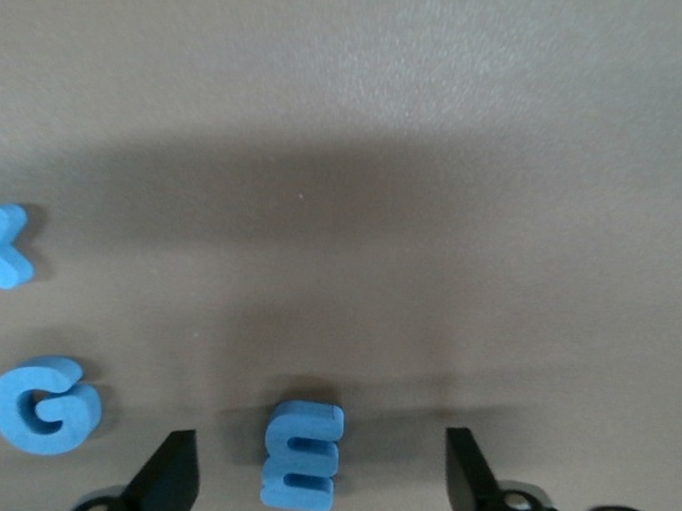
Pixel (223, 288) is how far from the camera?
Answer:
0.144 m
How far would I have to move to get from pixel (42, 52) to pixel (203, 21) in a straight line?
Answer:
0.044 m
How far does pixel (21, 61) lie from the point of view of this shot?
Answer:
0.131 m
